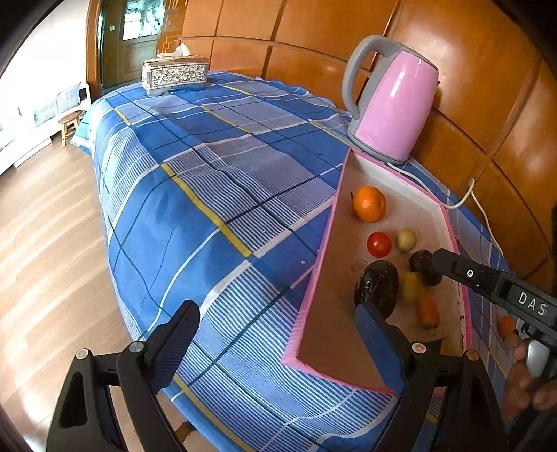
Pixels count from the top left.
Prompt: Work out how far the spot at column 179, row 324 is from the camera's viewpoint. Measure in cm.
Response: I'd say 8.5 cm.

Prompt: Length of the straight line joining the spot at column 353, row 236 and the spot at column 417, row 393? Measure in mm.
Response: Straight line: 179 mm.

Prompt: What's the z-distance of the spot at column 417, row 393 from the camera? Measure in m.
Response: It's 0.043 m away.

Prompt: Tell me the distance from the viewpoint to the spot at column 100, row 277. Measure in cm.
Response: Maybe 62.6 cm.

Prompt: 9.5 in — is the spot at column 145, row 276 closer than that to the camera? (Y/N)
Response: Y

